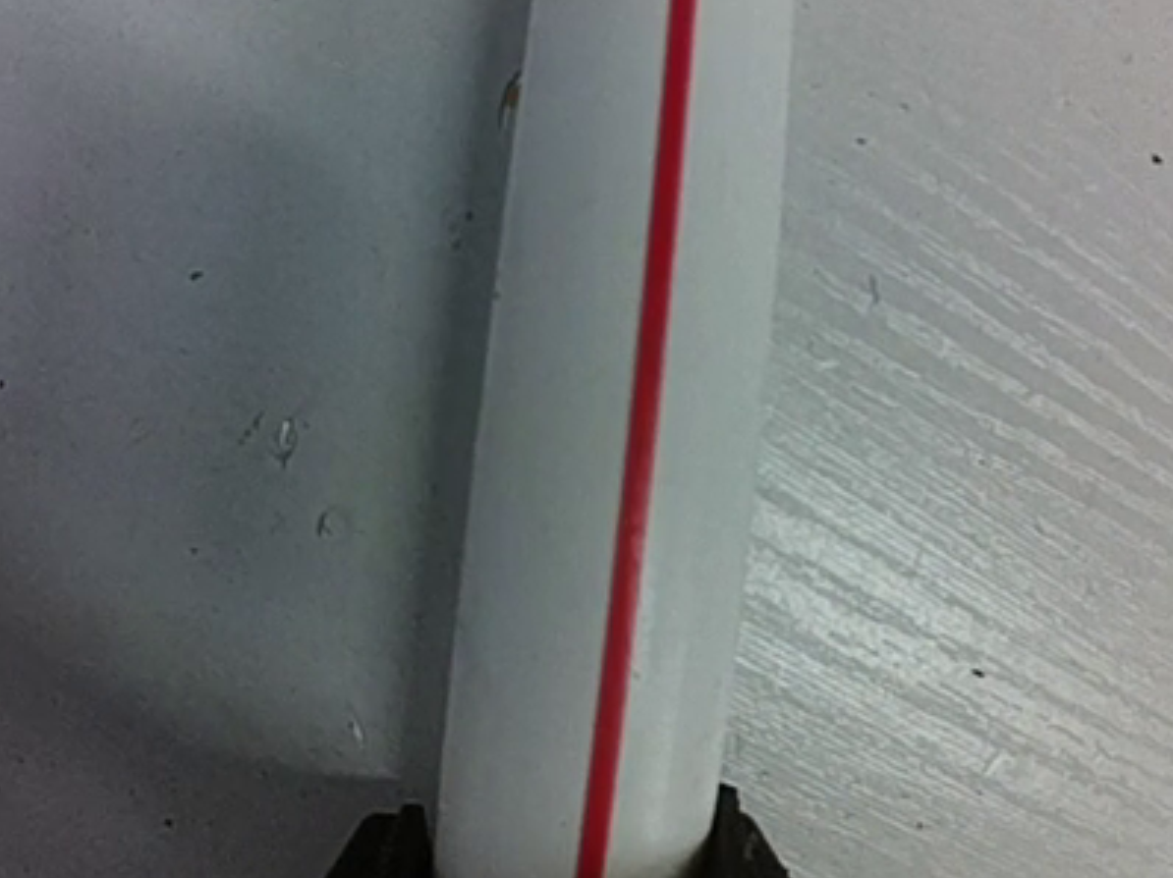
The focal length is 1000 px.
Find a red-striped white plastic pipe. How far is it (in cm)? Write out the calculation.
Position in the image: (620, 431)
Edge pixels: (490, 346), (762, 375)
Apparent span = sqrt((762 - 490)^2 + (375 - 346)^2) = 274 px
Physical span: about 2.7 cm
Depth = focal length * physical span / apparent span = 1000 * 2.7 / 274 = 9.9 cm
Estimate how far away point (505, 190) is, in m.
0.10
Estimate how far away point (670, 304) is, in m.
0.09
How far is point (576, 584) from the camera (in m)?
0.09
